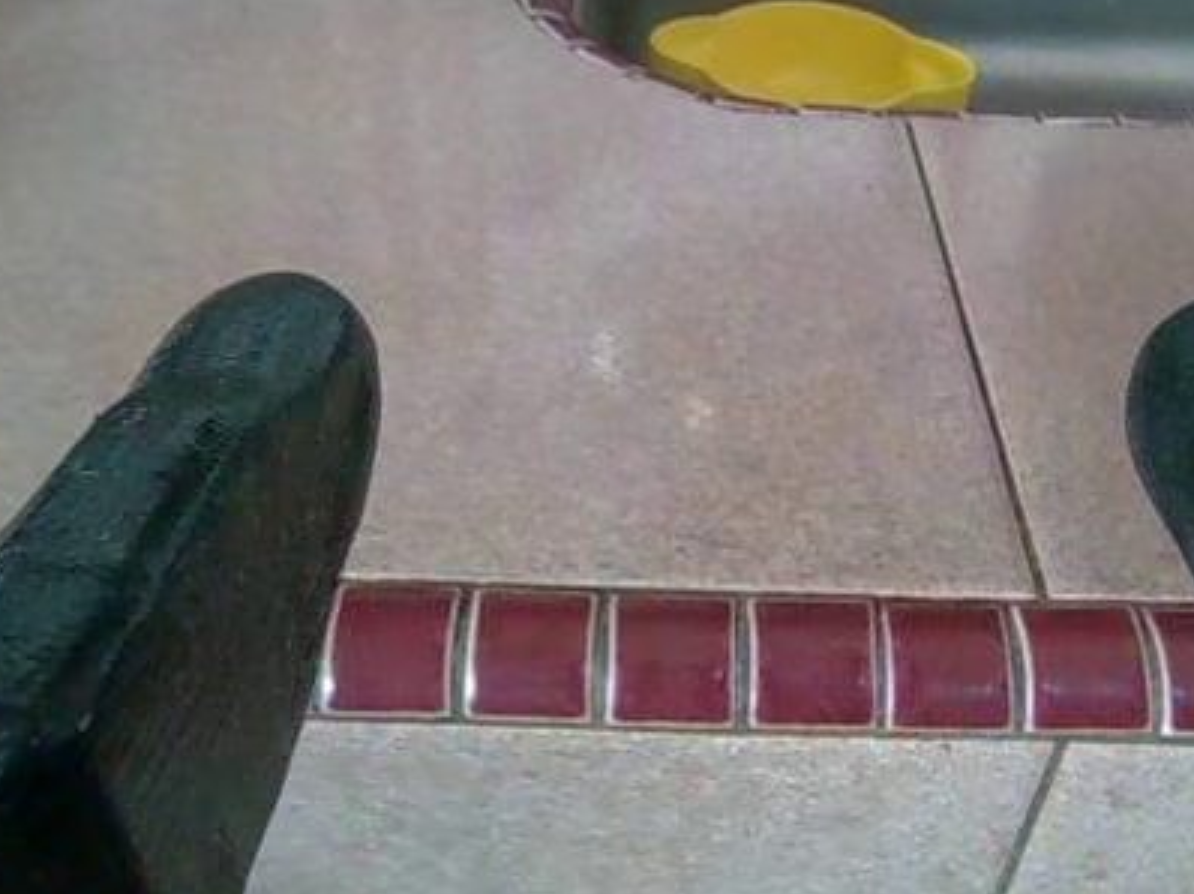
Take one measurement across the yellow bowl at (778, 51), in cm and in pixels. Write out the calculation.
Physical size ≈ 14.4 cm
Opposite edges: (651, 44), (972, 62)
Size in pixels = √((972 − 651)² + (62 − 44)²) = 322 px
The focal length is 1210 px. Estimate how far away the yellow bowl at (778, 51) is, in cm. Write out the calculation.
Depth = focal length × physical size / size in pixels = 1210 × 14.4 / 322 = 54.1 cm
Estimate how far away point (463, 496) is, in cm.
18.8
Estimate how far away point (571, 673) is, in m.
0.166
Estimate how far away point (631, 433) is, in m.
0.201
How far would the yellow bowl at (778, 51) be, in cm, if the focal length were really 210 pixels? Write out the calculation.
Depth = focal length × physical size / size in pixels = 210 × 14.4 / 322 = 9.4 cm
